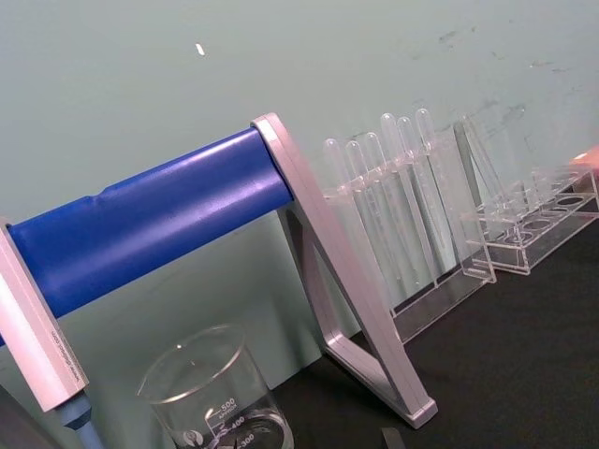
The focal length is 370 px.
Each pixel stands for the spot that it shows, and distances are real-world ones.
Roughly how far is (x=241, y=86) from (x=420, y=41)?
0.283 m

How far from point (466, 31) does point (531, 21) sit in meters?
0.153

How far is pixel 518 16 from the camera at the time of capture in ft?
2.001

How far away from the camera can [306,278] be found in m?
0.412

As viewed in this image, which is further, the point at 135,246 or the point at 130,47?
the point at 130,47

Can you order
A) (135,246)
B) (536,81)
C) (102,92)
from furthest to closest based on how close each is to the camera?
1. (536,81)
2. (102,92)
3. (135,246)

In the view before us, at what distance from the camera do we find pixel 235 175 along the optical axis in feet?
0.929

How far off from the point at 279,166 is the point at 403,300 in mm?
300

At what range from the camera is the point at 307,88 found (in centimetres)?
46.9

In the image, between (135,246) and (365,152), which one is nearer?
(135,246)

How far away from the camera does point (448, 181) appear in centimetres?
49.7

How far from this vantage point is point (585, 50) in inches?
26.93

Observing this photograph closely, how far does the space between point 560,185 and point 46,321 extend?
60.4cm

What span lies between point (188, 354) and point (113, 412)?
197mm

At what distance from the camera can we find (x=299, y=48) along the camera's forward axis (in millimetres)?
462

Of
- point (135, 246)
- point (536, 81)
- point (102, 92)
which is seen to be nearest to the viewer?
point (135, 246)

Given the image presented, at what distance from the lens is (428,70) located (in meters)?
0.542

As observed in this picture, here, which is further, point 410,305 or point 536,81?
point 536,81

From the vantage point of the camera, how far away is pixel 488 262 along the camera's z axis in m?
0.480

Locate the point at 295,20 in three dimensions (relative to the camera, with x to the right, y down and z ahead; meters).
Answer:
(-0.007, -0.248, 0.457)

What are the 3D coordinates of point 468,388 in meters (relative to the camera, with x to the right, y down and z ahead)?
(0.156, 0.158, 0.340)

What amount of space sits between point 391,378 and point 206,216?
0.673ft

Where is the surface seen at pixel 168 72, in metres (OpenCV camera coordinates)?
(-0.146, -0.162, 0.406)
